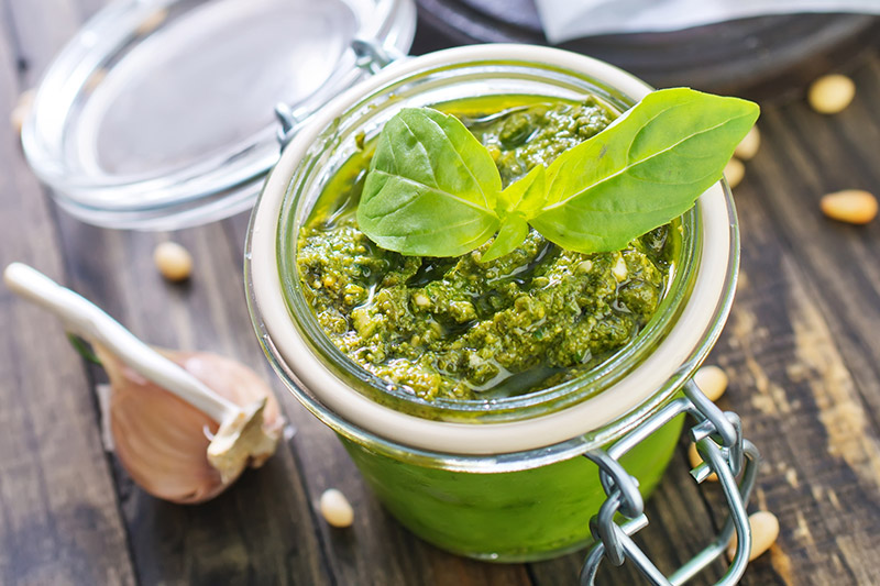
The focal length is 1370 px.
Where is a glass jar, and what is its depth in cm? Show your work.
Location: (527, 437)
Opposite edges: (316, 115), (729, 582)
Size in the image = sqrt((729 - 316)^2 + (582 - 115)^2) = 623 px
Real size ≈ 12.0 cm
Depth = focal length * real size / size in the image = 1370 * 12.0 / 623 = 26.4 cm
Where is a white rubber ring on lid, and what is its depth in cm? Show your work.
Location: (498, 430)
Opposite edges: (254, 275), (716, 308)
Size in the image = sqrt((716 - 254)^2 + (308 - 275)^2) = 463 px
Real size ≈ 8.5 cm
Depth = focal length * real size / size in the image = 1370 * 8.5 / 463 = 25.2 cm
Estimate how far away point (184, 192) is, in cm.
34.4
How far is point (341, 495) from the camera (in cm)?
34.0
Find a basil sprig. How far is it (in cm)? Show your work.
Location: (556, 197)
Opposite edges: (358, 210), (757, 118)
Size in the image = sqrt((757 - 358)^2 + (210 - 118)^2) = 409 px
Real size ≈ 7.5 cm
Depth = focal length * real size / size in the image = 1370 * 7.5 / 409 = 25.1 cm
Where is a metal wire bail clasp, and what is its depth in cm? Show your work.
Location: (631, 504)
Opposite edges: (590, 585), (737, 416)
Size in the image = sqrt((737 - 590)^2 + (585 - 416)^2) = 224 px
Real size ≈ 4.2 cm
Depth = focal length * real size / size in the image = 1370 * 4.2 / 224 = 25.7 cm
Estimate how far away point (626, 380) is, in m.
0.246
